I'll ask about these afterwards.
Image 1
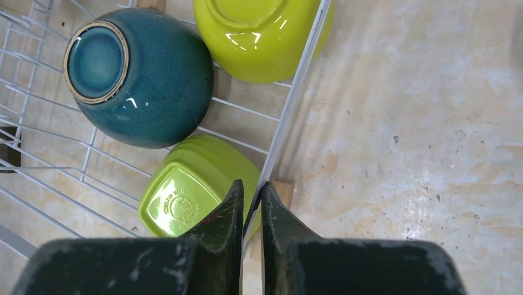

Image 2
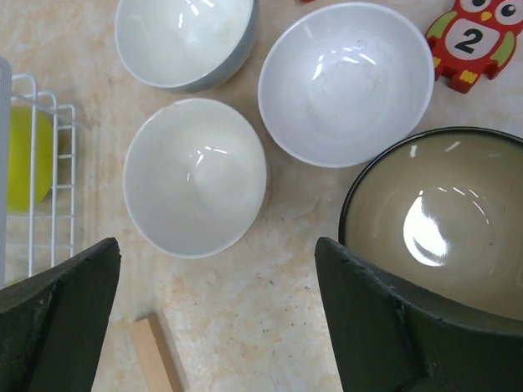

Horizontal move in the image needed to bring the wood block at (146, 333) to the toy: right.
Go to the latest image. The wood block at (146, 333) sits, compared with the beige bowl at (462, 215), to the left in the photo.
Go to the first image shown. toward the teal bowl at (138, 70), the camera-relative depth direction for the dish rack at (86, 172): closer
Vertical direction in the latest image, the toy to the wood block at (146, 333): down.
